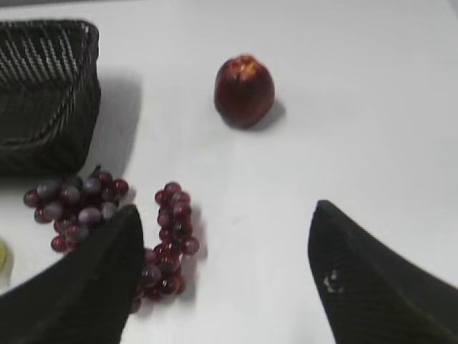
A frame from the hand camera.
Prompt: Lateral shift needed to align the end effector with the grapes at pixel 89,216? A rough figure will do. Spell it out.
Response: left by twelve centimetres

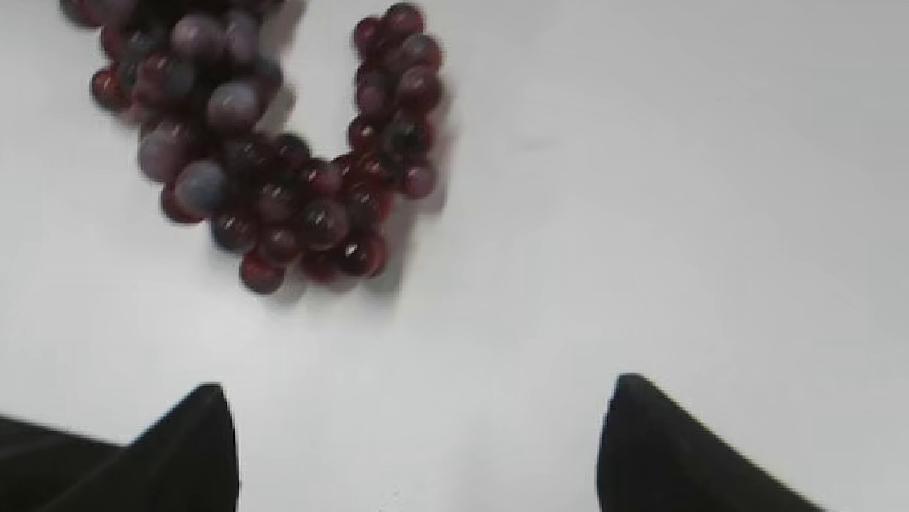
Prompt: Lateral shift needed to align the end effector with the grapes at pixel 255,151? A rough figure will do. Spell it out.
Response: left by six centimetres

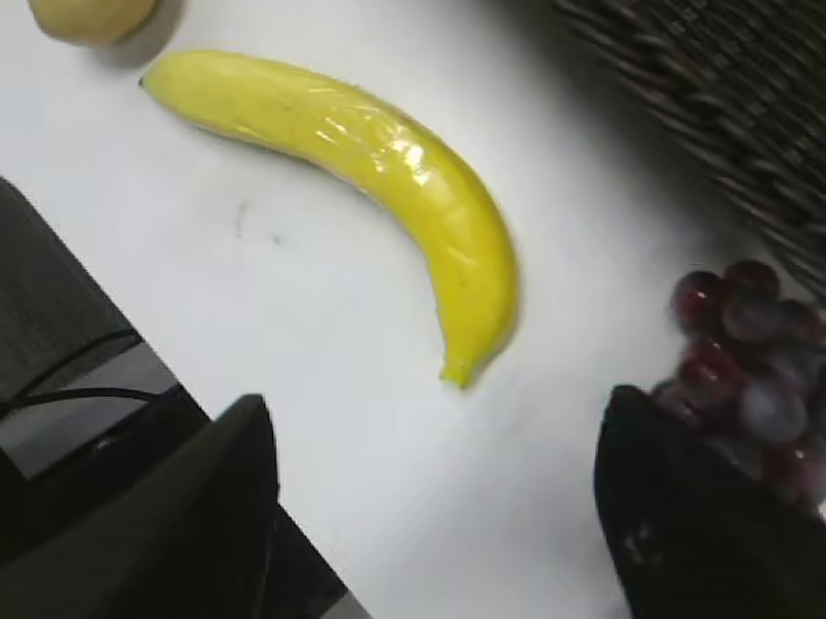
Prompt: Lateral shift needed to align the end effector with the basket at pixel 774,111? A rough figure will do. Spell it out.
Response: right by twelve centimetres

